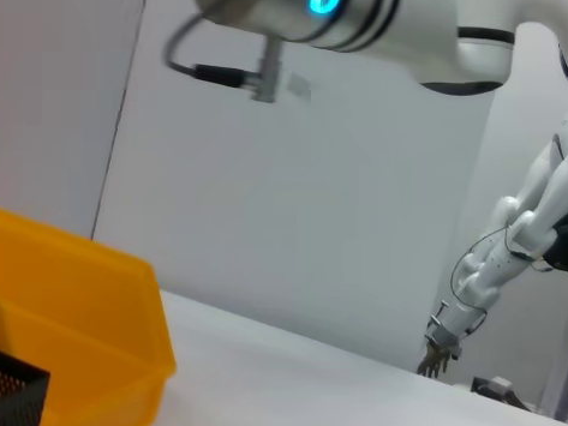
Q1. Quick one: depth of pixel 245,346 in cm? Use a full sentence.
A1. The scene depth at pixel 245,346 is 72.7 centimetres.

Q2. Calculate the distance from pixel 485,217 to pixel 244,274. In cm, please. Use a full sentence.
A2. As the crow flies, pixel 485,217 to pixel 244,274 is 195.5 centimetres.

Q3. For this image, determine the depth of pixel 67,409. In cm, please. Use a full sentence.
A3. In camera coordinates, pixel 67,409 has a depth of 48.7 centimetres.

Q4. Depth of pixel 308,69 from the viewer in cm? Use a full sentence.
A4. Seen from the camera, pixel 308,69 lies at a depth of 79.6 centimetres.

Q5. From where this photo was taken, how far away is pixel 145,312 in cm? Use a full sentence.
A5. As far as I can tell, pixel 145,312 is 47.3 centimetres from the camera.

Q6. which is nearer, pixel 244,274 or pixel 70,37
Use a full sentence.
A6. Of pixel 244,274 and pixel 70,37, the lower depth value goes to pixel 70,37.

Q7. distance from camera to pixel 485,217 in cm? Use a full sentence.
A7. Measured from the camera, pixel 485,217 is 263.8 centimetres away.

